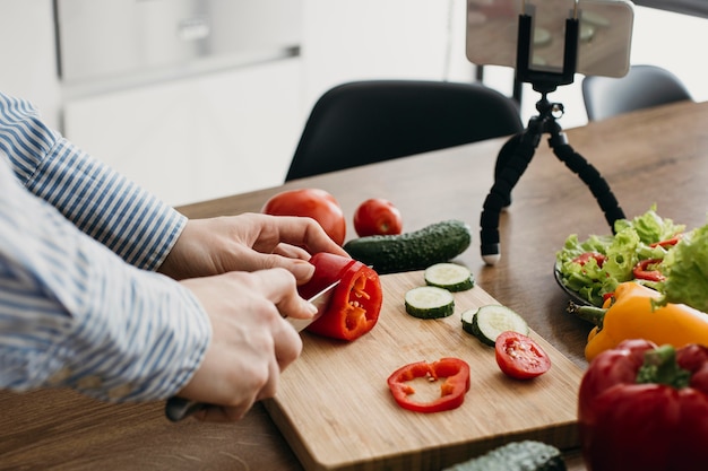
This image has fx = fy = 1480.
which nearer the cucumber at (x=412, y=247) vs the knife - the knife
the red bell pepper at (x=345, y=296) → the red tomato at (x=310, y=209) length - 0.2 m
the knife at (x=192, y=407) to the tripod at (x=532, y=138) dist - 0.5 m
depth to the red tomato at (x=310, y=209) - 1.5 m
